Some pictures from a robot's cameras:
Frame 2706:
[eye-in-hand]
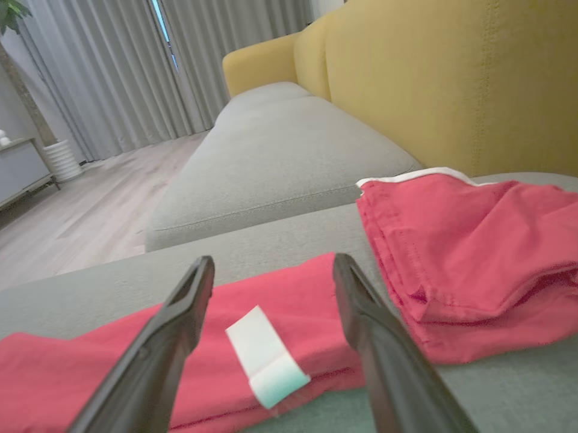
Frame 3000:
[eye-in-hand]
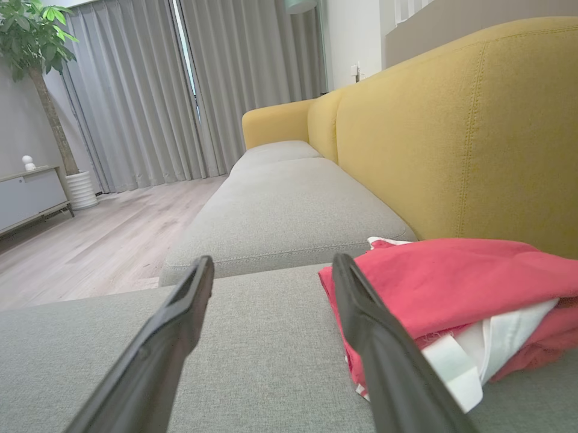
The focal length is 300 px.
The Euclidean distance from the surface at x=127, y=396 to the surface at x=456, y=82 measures 24.3 inches.
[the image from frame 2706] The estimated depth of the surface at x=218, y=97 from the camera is 132.6 inches.
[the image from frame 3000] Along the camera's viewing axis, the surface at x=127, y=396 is 2.2 inches out.
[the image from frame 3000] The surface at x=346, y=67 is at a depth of 96.2 inches.
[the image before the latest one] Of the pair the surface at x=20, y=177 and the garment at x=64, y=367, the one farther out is the surface at x=20, y=177.
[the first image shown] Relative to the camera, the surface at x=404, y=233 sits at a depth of 8.8 inches.
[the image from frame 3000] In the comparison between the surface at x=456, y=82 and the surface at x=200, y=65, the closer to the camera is the surface at x=456, y=82.
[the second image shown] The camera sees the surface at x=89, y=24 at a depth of 124.2 inches.
